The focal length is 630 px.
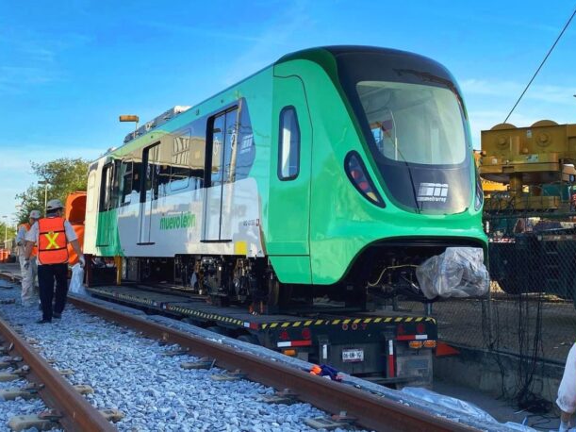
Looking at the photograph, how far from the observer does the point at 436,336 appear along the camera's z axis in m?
7.48

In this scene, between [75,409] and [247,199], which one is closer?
[75,409]

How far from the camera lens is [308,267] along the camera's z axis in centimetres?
653

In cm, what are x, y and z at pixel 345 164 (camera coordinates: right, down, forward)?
(58, -51, 633)

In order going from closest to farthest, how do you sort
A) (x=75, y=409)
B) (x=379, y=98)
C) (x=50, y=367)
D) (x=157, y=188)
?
(x=75, y=409) → (x=50, y=367) → (x=379, y=98) → (x=157, y=188)

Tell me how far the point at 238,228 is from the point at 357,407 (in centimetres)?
349

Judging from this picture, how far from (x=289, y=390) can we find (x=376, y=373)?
2265 millimetres

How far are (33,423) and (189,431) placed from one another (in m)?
1.07

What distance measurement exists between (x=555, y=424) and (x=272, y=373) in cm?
340

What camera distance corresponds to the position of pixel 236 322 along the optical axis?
23.5 feet

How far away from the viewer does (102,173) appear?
1388 centimetres

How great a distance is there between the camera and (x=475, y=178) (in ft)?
22.6

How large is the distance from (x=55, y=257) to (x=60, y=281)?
1.59ft

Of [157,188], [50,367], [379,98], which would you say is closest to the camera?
[50,367]

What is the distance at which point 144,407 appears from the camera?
479 cm

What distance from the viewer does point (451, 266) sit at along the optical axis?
6.31 metres

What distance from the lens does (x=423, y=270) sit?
21.5 feet

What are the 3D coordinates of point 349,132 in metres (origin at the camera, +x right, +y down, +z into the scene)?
(0.62, -0.84, 6.40)

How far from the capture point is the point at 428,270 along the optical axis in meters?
6.48

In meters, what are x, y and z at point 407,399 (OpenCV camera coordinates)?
(0.91, 1.40, 4.82)

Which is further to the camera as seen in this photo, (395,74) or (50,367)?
(395,74)

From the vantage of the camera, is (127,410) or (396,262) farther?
(396,262)

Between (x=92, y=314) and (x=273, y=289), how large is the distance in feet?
14.6
